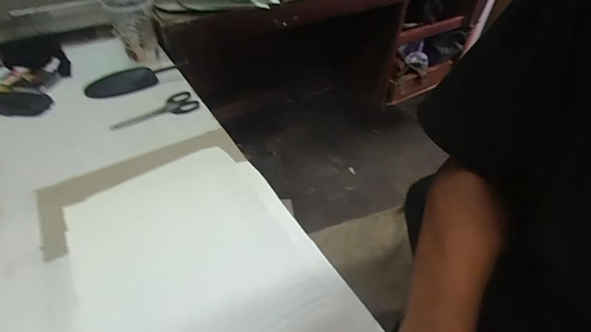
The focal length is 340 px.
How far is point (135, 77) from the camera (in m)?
0.65
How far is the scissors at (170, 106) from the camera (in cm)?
61.0
